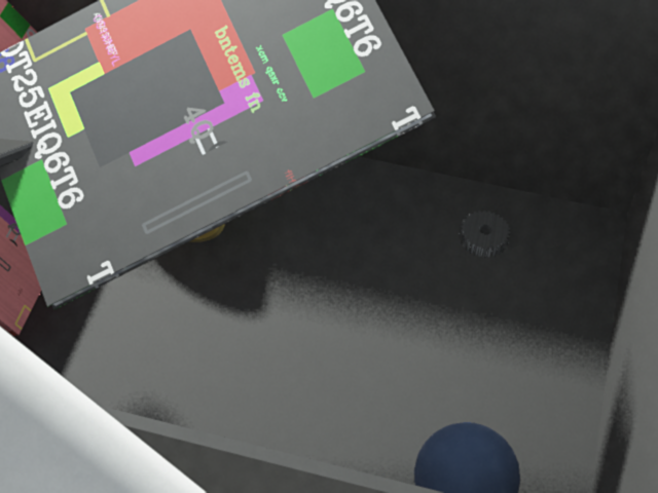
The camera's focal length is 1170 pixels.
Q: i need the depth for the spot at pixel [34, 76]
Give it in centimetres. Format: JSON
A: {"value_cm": 72.4}
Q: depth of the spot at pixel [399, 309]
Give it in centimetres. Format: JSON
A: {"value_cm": 86.4}
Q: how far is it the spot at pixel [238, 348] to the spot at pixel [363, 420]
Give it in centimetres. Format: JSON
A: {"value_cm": 10.5}
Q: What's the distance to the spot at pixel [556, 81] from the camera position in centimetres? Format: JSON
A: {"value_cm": 84.3}
